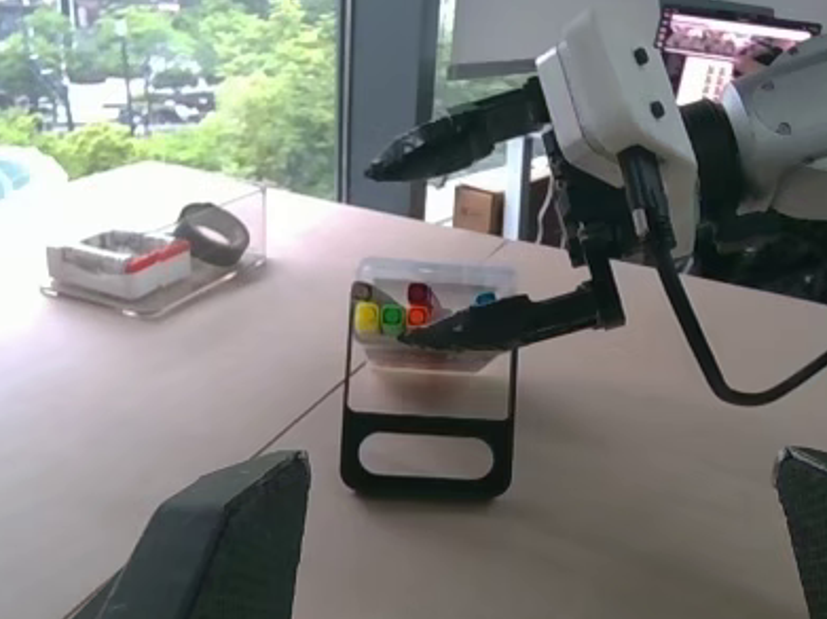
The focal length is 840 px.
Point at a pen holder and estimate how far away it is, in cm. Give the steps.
Position in the image: (407, 396)
Edge pixels: (424, 497), (436, 265)
Span in the image = √((436 − 424)² + (497 − 265)²) = 232 px
Physical span ≈ 10.2 cm
Distance = focal length × physical span ÷ span in the image = 840 × 10.2 ÷ 232 = 36.9 cm
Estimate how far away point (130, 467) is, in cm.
36.7
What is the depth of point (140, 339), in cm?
47.2
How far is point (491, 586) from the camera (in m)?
0.33
